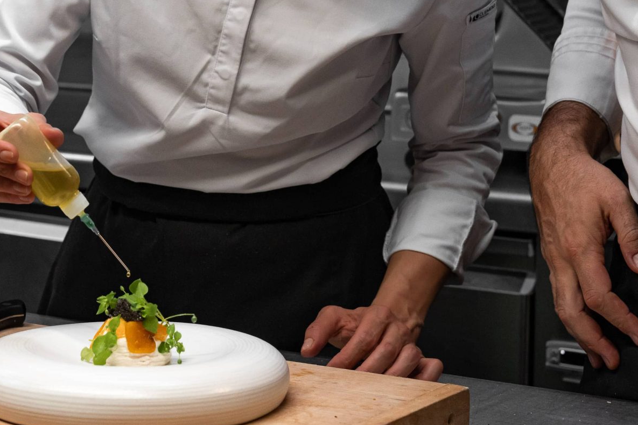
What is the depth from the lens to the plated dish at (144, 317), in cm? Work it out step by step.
Opposite edges: (80, 351), (184, 351)
True size across the line of sight ≈ 9.1 cm
Size in the image = 184 - 80 = 104 px
Focal length ≈ 1490 px
Depth = focal length × true size / size in the image = 1490 × 9.1 / 104 = 130.4 cm
